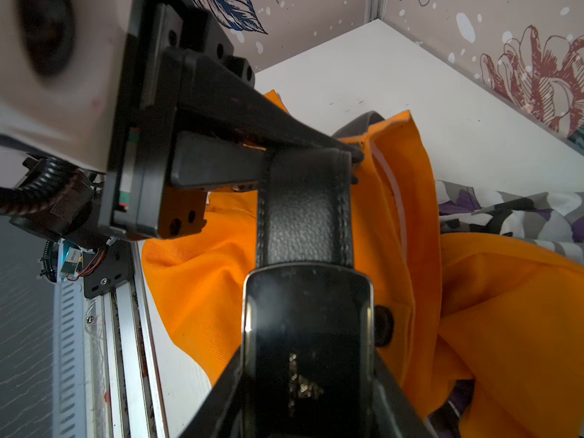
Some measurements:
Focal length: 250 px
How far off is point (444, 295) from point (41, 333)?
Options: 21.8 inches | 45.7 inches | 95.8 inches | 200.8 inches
21.8 inches
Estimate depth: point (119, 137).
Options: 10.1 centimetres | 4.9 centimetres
10.1 centimetres
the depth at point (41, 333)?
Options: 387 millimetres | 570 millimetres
387 millimetres
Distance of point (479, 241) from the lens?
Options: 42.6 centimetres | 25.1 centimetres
25.1 centimetres
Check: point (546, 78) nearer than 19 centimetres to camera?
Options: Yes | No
No
